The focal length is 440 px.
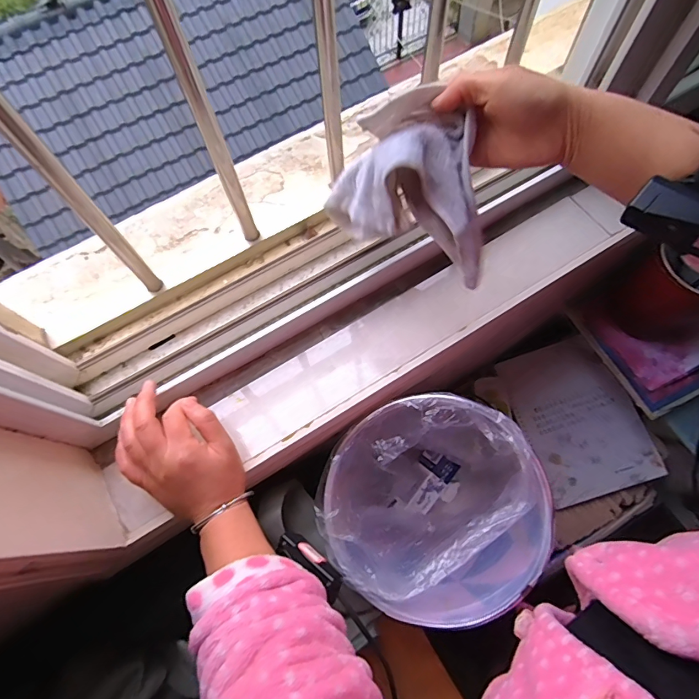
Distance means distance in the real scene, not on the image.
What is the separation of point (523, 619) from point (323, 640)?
148mm

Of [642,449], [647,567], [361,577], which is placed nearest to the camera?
[647,567]

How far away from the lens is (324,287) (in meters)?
0.497

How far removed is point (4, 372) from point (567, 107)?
0.470 m

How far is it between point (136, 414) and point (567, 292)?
0.634 meters

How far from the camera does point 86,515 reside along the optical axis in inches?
15.88

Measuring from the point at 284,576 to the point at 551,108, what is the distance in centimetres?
40.5

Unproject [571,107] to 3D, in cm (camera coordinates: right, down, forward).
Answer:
(16.4, -17.9, 32.7)

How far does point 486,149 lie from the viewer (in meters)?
0.378

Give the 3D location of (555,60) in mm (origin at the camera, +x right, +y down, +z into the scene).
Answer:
(311, -436, 667)

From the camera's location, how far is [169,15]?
0.312m

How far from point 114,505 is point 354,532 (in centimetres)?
24.8

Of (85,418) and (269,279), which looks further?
(269,279)

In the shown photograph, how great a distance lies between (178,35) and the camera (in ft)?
1.067

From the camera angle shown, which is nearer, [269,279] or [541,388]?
[269,279]

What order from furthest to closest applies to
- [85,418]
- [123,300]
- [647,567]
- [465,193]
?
[123,300] > [85,418] > [465,193] > [647,567]

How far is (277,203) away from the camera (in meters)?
0.607

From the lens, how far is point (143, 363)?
482mm

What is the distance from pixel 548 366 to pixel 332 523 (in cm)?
49.7

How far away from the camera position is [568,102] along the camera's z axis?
324 mm

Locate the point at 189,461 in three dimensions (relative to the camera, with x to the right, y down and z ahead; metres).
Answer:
(-0.142, 0.099, 0.393)

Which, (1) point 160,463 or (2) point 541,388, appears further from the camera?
(2) point 541,388

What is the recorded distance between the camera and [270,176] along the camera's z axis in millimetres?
615
